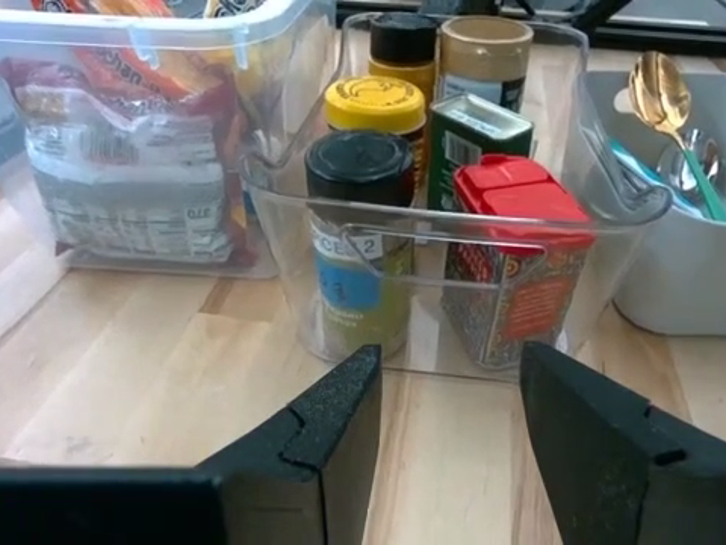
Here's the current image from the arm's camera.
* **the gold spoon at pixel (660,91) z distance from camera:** 32 cm
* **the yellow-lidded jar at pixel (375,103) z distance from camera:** 23 cm
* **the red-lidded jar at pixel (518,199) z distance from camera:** 21 cm
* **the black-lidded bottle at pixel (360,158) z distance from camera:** 20 cm
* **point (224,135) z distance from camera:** 24 cm
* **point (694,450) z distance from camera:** 6 cm
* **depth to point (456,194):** 23 cm
